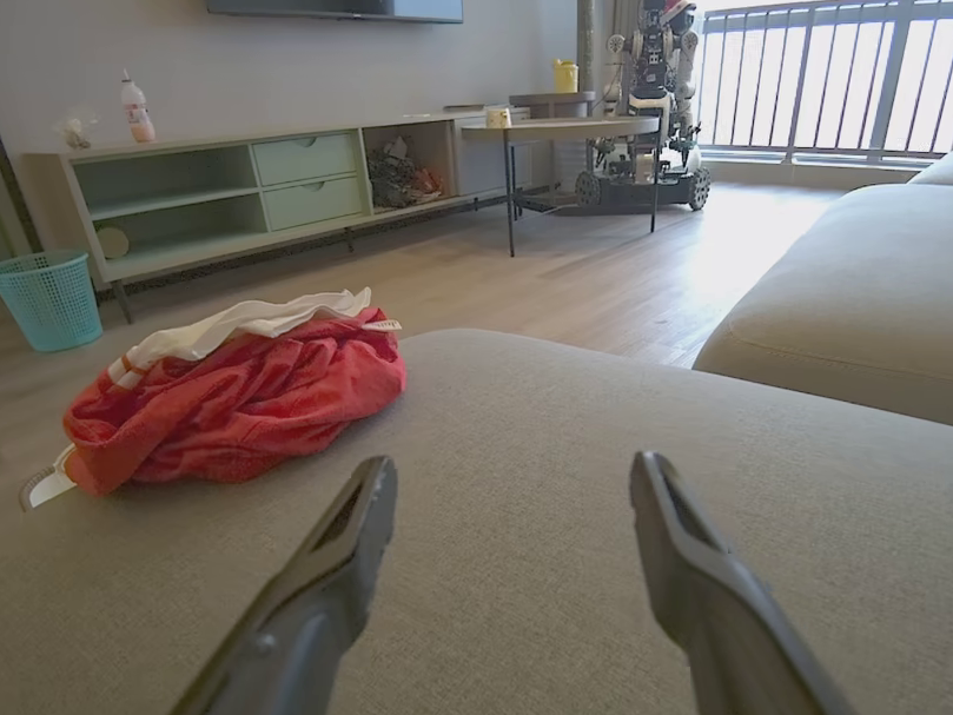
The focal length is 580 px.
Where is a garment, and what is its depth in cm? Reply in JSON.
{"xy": [190, 417], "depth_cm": 34.0}
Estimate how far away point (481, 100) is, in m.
3.020
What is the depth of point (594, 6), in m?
3.132
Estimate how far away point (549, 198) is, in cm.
300.0
